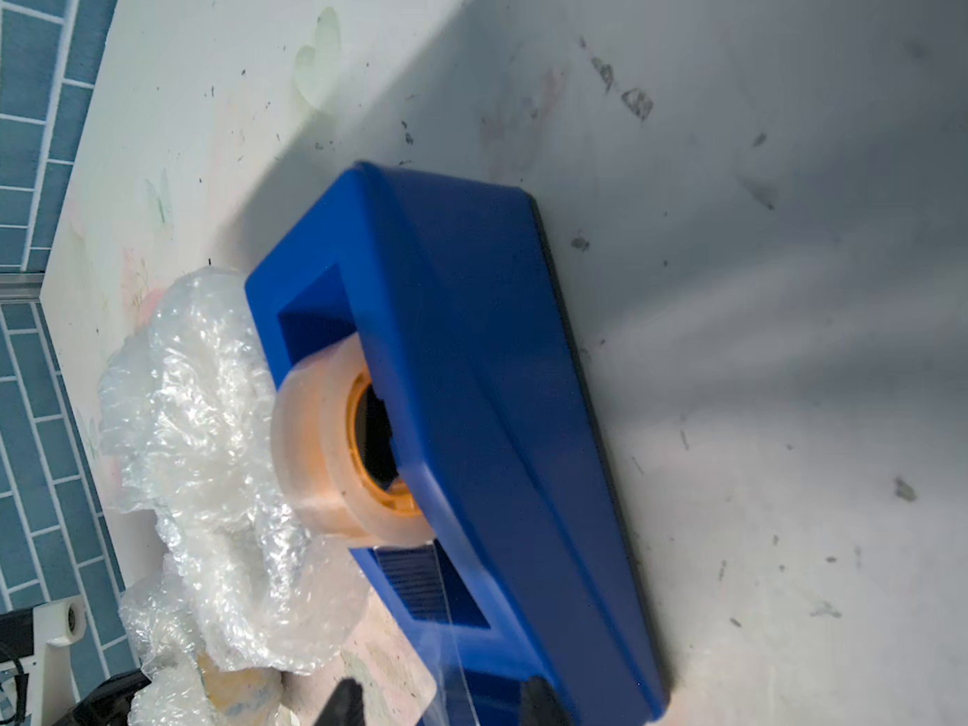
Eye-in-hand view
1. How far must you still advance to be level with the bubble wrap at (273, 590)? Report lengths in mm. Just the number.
65
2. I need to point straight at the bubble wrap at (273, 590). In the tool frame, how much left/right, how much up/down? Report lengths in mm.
left 56; down 39
